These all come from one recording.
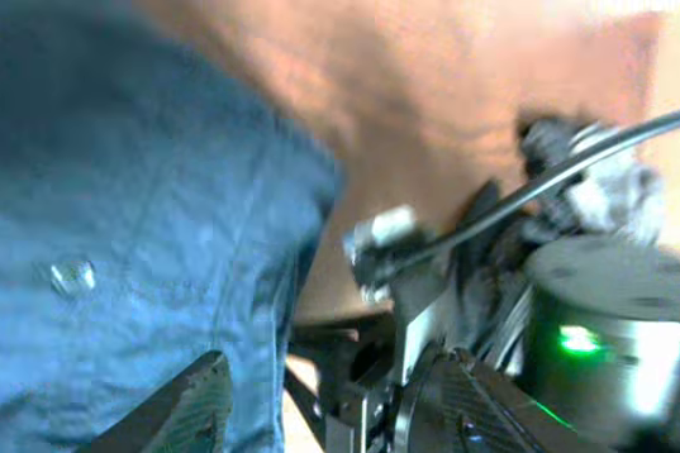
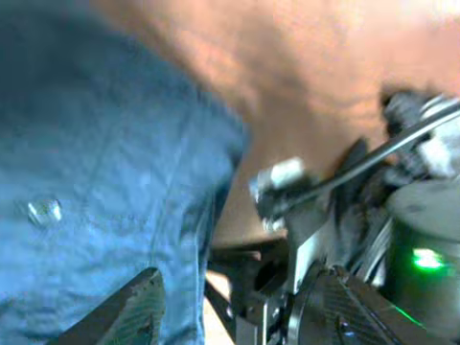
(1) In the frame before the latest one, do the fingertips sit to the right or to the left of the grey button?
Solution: Right
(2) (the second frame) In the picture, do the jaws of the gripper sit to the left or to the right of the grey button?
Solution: Right
